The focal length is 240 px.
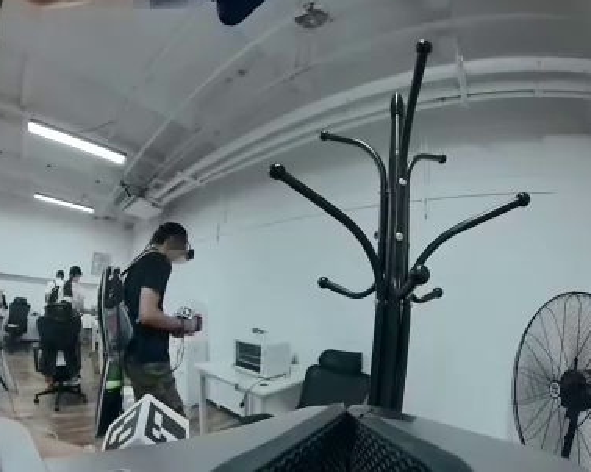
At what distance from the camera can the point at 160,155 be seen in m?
3.584

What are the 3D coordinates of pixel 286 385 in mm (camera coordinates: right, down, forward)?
(-97, 1013, 1428)

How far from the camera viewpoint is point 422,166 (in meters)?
1.652

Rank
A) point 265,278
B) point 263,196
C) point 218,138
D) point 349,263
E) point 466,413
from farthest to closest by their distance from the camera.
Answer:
point 218,138 → point 263,196 → point 265,278 → point 349,263 → point 466,413

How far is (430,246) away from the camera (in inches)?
12.01

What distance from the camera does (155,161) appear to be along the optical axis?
3523 mm

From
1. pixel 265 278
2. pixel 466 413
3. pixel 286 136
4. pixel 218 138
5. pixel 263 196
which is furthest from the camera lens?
pixel 218 138

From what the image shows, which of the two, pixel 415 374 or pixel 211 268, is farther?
pixel 211 268

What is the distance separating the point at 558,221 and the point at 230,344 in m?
3.036

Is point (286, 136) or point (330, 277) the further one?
point (286, 136)

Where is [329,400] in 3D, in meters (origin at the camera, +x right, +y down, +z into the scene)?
(0.181, 1.071, 1.290)

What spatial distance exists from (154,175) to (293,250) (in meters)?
3.013

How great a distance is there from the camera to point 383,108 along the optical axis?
1.545 meters

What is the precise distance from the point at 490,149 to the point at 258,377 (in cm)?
242.4

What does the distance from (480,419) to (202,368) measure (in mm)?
2095

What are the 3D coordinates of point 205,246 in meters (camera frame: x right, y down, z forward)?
(-1.193, 0.110, 3.166)

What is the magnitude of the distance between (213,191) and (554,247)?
376.0 centimetres

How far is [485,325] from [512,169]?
1120 millimetres

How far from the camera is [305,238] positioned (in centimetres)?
211.2

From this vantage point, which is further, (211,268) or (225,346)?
(211,268)

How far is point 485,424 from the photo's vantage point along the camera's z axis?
824mm

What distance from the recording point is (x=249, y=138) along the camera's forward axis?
213.2 cm

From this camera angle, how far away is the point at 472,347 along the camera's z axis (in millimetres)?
1051
